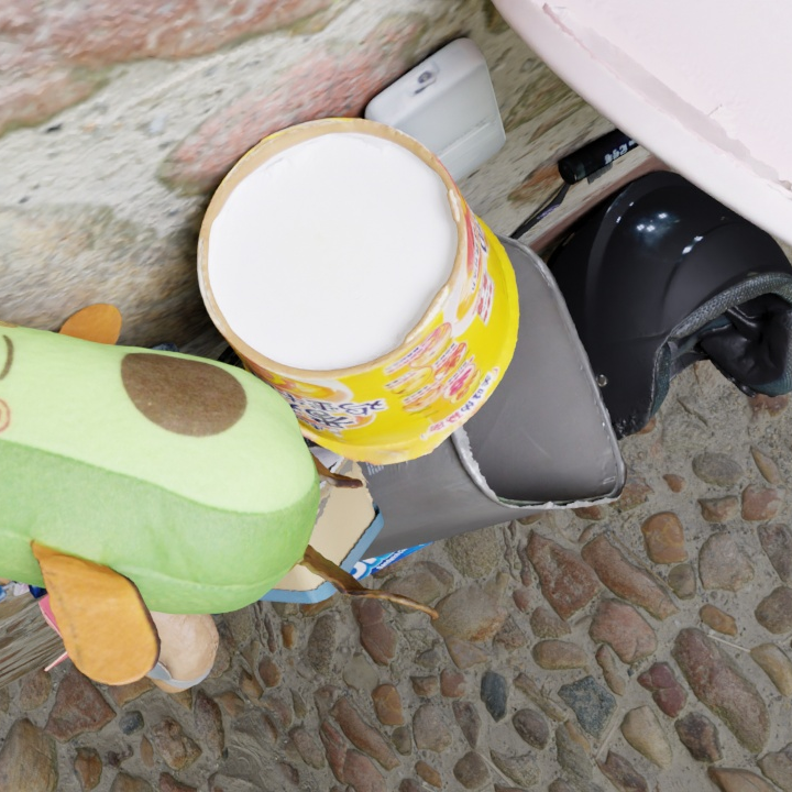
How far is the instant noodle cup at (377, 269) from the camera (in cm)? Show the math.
Edge pixels: (248, 152), (473, 418)
Physical size ≈ 15.2 cm
Size in the image = √((473 - 248)² + (418 - 152)²) = 348 px
Focal length ≈ 1010 px
Distance = focal length · physical size / size in the image = 1010 · 15.2 / 348 = 44.1 cm
